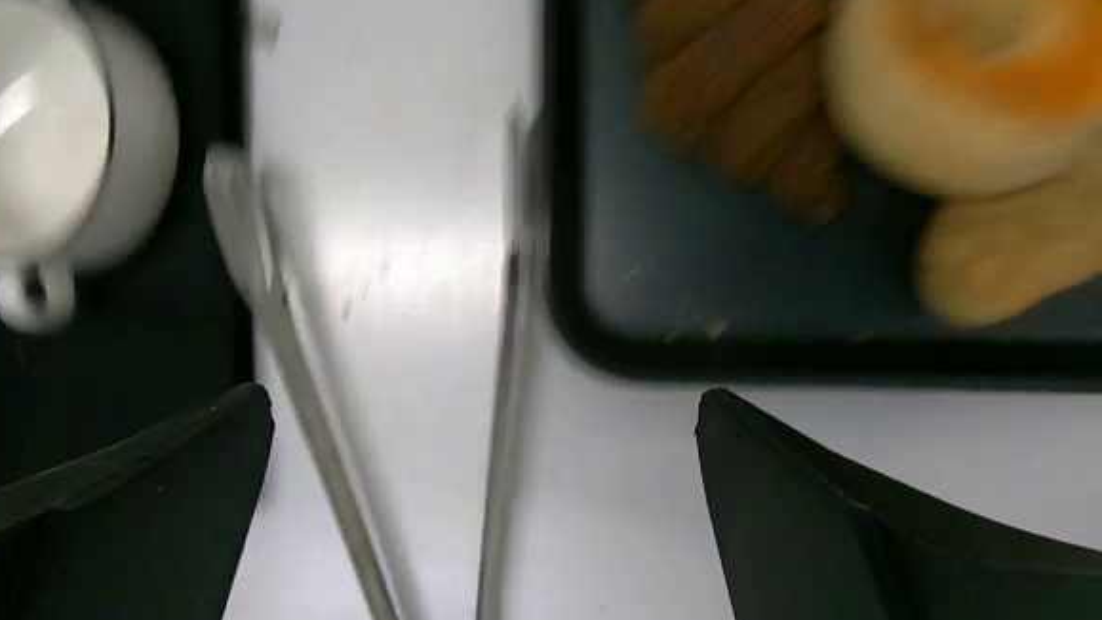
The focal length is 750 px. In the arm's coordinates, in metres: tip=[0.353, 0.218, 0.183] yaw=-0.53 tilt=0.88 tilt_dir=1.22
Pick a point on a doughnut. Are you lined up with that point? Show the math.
Doughnut: at (964, 31)
Where the gripper would land if lowered straight down: (576, 356)
Error right in the image ~ 0.122 m
Error up in the image ~ 0.103 m
Image right, in the arm's axes = (cos(yaw), sin(yaw)) = (cos(-0.53), sin(-0.53)) = (0.863, -0.506)
Image up, in the arm's axes = (-sin(yaw), cos(yaw)) = (0.506, 0.863)
Move = error right * image right + error up * image up = 0.122 * (0.863, -0.506) + 0.103 * (0.506, 0.863) = (0.157, 0.027) m
Goal = tip + move = (0.353, 0.218) + (0.157, 0.027) = (0.510, 0.245) m
Length of the move = sqrt(0.157**2 + 0.027**2) = 0.159 m
Lined up (within 0.02 m)? 0.159 >= 0.02, so no
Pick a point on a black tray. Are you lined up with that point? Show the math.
Black tray: at (680, 278)
Where the gripper would land if lowered straight down: (576, 356)
Error right in the image ~ 0.040 m
Error up in the image ~ 0.031 m
Image right, in the arm's axes = (cos(yaw), sin(yaw)) = (cos(-0.53), sin(-0.53)) = (0.863, -0.506)
Image up, in the arm's axes = (-sin(yaw), cos(yaw)) = (0.506, 0.863)
Move = error right * image right + error up * image up = 0.040 * (0.863, -0.506) + 0.031 * (0.506, 0.863) = (0.050, 0.007) m
Goal = tip + move = (0.353, 0.218) + (0.050, 0.007) = (0.403, 0.225) m
Length of the move = sqrt(0.050**2 + 0.007**2) = 0.050 m
Lined up (within 0.02 m)? 0.050 >= 0.02, so no
